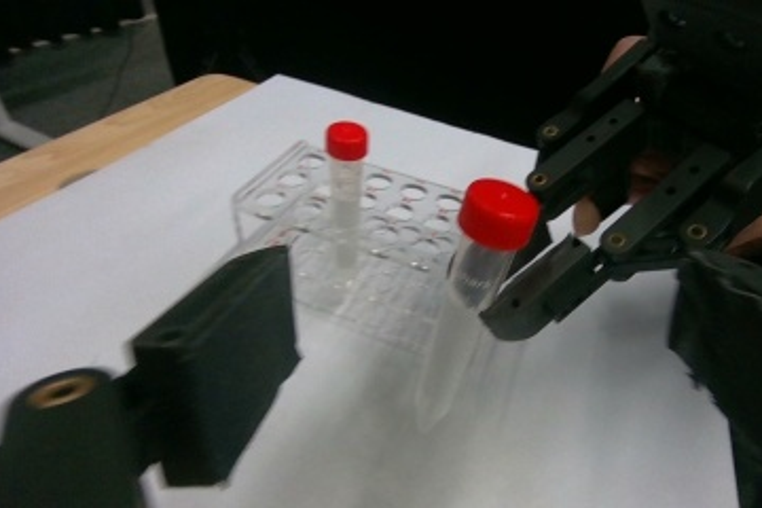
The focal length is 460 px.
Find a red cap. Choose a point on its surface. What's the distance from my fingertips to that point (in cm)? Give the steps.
Where the fingertips would meet: at (479, 285), depth ≈ 11.4 cm
Red cap: at (500, 210), depth ≈ 12.0 cm
Ahead = object depth - fingertip depth = 12.0 - 11.4 = 0.6 cm
Right of the fingertips ≈ 0.6 cm
Down from the fingertips ≈ -1.9 cm
Straight-line distance = √(ahead² + right² + down²) = √(0.6² + 0.6² + (-1.9)²) = 2.1 cm
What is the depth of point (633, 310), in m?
0.34
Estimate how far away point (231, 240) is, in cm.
33.8
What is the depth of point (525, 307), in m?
0.14
